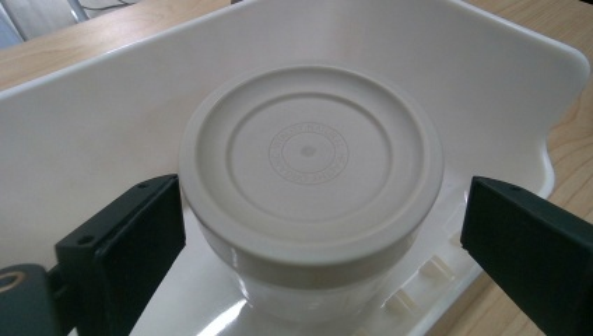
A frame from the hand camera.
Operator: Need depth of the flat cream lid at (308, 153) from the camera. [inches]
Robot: 3.7 inches
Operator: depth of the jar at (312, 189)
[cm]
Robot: 8.6 centimeters
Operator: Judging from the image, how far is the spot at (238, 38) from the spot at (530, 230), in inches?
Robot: 5.3 inches
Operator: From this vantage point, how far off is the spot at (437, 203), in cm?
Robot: 17.9 centimeters
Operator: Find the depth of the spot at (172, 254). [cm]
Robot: 8.4 centimeters
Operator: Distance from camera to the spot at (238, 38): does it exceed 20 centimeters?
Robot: No
